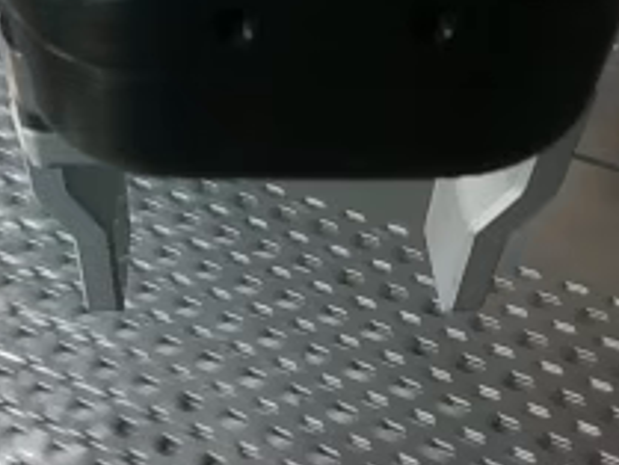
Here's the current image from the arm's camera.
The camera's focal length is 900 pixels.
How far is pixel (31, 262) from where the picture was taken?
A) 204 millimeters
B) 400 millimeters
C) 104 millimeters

B) 400 millimeters

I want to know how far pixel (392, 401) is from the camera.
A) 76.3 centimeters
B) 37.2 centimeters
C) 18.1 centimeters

B) 37.2 centimeters

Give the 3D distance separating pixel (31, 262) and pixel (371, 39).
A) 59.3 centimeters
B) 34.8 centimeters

B) 34.8 centimeters

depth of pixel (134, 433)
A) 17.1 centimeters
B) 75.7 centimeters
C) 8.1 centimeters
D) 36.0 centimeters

D) 36.0 centimeters

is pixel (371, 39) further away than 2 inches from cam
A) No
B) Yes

B) Yes

